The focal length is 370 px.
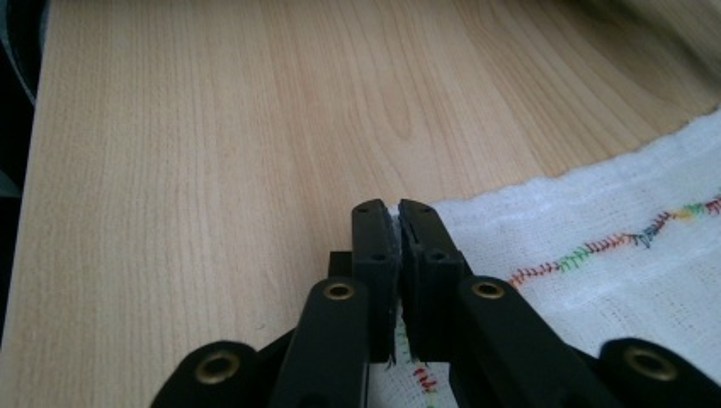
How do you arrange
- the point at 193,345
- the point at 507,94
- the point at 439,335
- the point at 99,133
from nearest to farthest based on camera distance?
the point at 439,335, the point at 193,345, the point at 99,133, the point at 507,94

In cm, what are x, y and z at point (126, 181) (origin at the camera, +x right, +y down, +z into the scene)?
(-7.7, -0.8, 12.2)

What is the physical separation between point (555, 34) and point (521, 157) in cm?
8.1

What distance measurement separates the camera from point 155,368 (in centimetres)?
9.8

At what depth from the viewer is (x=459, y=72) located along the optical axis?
0.532 feet

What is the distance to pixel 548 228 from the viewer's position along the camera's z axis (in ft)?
0.431

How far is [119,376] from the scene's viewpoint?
97mm

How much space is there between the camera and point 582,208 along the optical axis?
0.448 feet

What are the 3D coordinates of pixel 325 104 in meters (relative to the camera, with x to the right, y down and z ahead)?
(-0.013, -0.040, 0.145)

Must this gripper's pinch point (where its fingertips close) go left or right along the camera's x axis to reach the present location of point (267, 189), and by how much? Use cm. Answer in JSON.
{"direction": "left", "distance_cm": 4.0}

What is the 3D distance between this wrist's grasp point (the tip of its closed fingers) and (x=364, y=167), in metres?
0.032

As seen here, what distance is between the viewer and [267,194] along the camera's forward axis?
0.411 feet

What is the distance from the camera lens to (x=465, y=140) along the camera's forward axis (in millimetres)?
146

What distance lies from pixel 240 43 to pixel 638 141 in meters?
0.173

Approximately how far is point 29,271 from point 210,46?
0.335 ft

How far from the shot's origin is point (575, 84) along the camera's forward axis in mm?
166

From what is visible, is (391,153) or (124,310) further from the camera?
(391,153)

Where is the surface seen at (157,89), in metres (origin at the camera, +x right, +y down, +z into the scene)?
(-0.077, -0.044, 0.140)

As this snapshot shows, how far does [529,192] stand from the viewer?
137 millimetres

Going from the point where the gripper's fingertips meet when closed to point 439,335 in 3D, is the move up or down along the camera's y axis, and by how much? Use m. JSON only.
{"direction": "down", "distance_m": 0.019}

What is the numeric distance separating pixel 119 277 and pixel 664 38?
26.3 cm

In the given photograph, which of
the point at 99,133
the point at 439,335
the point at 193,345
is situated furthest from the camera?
the point at 99,133

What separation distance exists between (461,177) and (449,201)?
0.041 feet

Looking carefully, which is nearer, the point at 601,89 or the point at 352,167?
the point at 352,167

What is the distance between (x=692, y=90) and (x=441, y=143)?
131 millimetres

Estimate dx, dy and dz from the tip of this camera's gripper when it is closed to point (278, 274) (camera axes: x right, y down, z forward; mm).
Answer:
(-34, 13, 2)
